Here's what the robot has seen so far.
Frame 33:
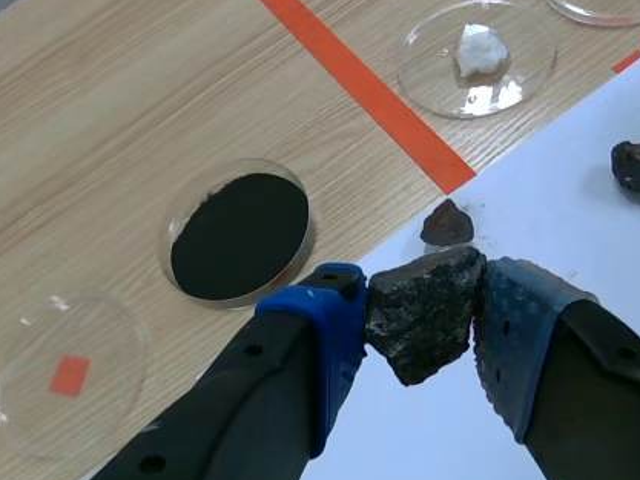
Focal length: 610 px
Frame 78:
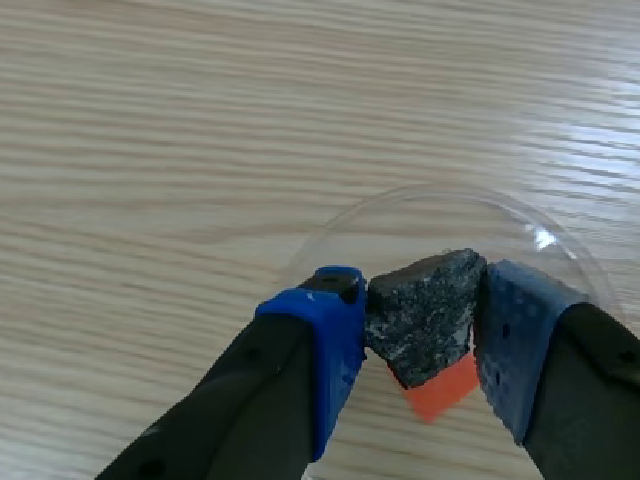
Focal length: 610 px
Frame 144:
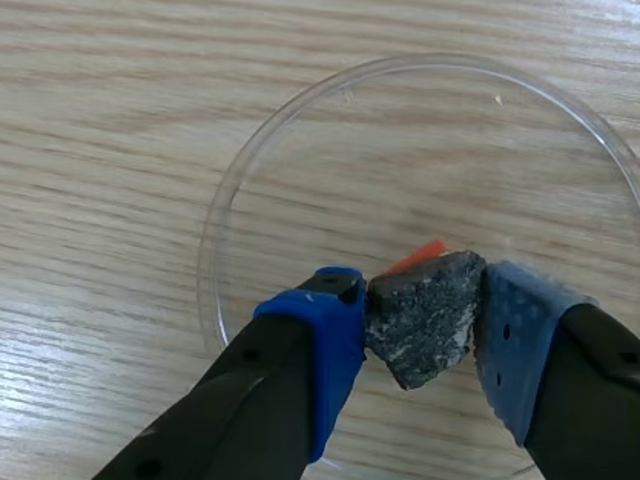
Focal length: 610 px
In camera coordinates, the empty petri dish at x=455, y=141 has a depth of 4.7 inches.
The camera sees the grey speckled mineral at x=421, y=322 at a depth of 5.1 inches.
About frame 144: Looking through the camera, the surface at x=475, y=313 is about 5.2 inches away.
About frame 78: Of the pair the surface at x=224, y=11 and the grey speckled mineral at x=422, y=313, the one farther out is the surface at x=224, y=11.
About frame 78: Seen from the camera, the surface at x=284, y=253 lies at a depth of 6.5 inches.
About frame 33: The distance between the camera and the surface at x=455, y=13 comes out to 14.8 inches.
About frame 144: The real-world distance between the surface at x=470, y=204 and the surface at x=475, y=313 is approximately 1.0 inches.
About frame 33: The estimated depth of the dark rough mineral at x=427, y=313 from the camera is 5.2 inches.
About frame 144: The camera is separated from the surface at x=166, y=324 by 5.4 inches.
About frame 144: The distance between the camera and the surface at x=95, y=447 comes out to 5.8 inches.
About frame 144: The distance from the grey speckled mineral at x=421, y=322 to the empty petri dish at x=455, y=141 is 1.5 inches.
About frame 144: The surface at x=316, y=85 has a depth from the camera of 4.9 inches.
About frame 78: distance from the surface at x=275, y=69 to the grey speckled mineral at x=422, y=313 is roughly 3.4 inches
